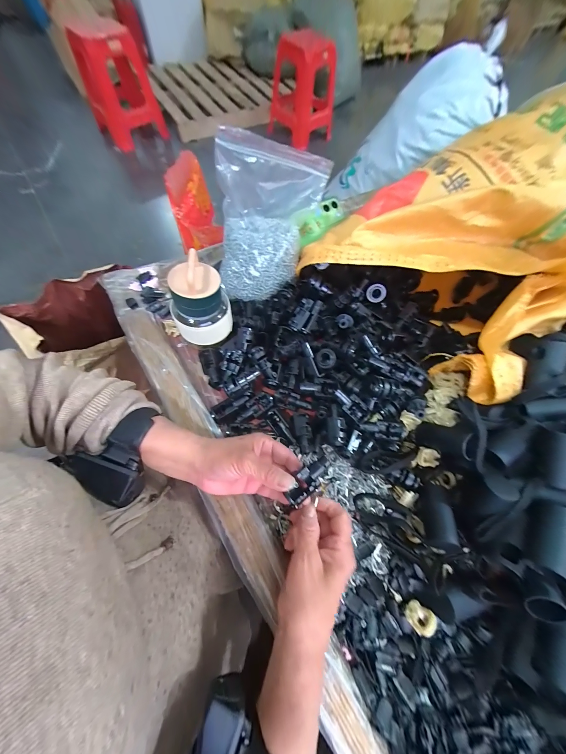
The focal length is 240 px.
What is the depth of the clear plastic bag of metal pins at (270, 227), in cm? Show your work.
Opposite edges: (247, 130), (247, 301)
Real size ~ 24.1 cm
Apparent size = 301 - 130 = 171 px
Distance = focal length * real size / apparent size = 240 * 24.1 / 171 = 33.8 cm
